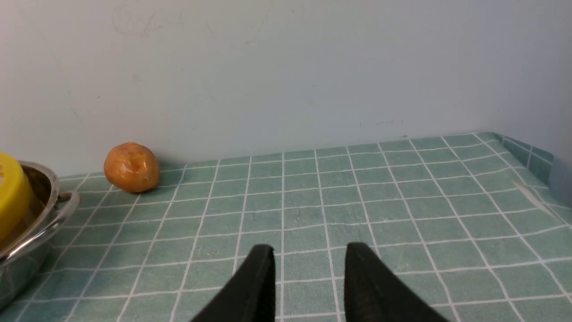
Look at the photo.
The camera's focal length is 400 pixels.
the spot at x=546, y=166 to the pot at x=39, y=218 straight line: 0.68 m
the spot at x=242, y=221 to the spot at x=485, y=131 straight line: 0.40 m
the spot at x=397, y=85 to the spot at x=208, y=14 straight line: 0.27 m
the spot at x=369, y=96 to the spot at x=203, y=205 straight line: 0.28 m
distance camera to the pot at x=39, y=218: 0.38 m
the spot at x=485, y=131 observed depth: 0.62 m
